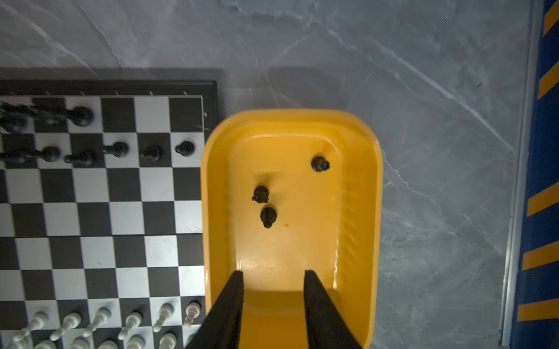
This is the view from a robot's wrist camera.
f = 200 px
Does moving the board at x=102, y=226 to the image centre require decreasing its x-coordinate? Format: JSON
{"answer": "no"}
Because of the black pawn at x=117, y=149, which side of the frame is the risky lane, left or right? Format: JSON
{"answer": "left"}
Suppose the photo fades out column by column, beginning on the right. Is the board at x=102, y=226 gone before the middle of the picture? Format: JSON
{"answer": "no"}
